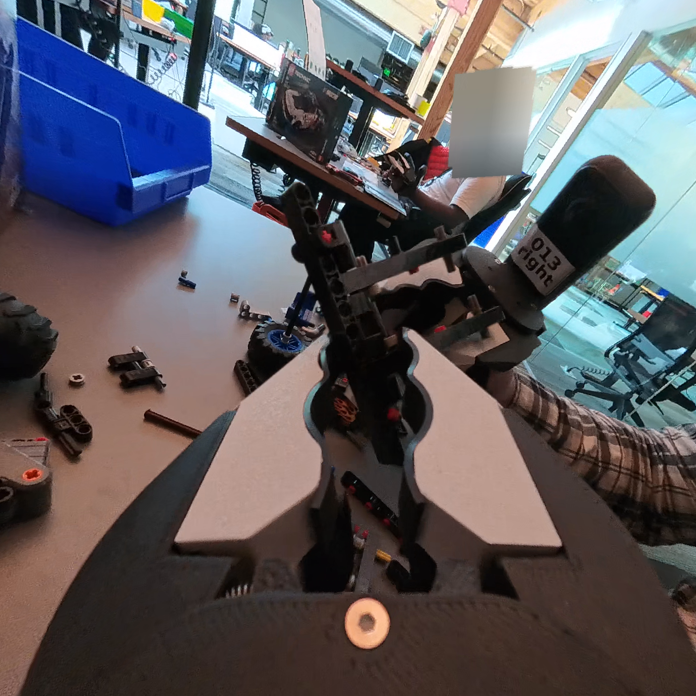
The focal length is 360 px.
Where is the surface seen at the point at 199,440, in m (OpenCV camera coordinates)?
(-0.035, 0.022, 0.085)

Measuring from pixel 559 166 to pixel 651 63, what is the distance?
962mm

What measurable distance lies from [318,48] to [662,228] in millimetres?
2947

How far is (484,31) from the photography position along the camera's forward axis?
3216mm

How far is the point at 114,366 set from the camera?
248 millimetres

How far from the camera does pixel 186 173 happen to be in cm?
46.6

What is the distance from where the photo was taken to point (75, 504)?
17.7cm

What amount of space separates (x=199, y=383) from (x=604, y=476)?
366 millimetres

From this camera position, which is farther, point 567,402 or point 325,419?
point 567,402

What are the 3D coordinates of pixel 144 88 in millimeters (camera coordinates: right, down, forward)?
(-251, -319, 492)

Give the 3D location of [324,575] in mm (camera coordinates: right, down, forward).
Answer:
(-13, 126, 188)

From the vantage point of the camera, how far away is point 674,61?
3.058 metres

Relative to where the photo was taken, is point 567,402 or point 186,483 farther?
point 567,402

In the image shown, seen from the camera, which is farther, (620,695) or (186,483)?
(186,483)

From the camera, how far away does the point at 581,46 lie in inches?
154.85

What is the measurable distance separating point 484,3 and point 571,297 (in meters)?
2.786

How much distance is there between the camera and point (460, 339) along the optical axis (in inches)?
7.00

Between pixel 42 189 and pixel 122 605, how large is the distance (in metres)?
0.448

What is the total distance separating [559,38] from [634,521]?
601.7 cm

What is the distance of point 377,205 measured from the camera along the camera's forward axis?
4.996 ft

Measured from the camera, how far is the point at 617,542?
58mm

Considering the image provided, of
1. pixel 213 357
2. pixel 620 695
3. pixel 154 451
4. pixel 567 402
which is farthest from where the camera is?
pixel 567 402

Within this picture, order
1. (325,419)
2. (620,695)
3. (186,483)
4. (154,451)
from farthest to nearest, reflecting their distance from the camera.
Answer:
1. (154,451)
2. (325,419)
3. (186,483)
4. (620,695)
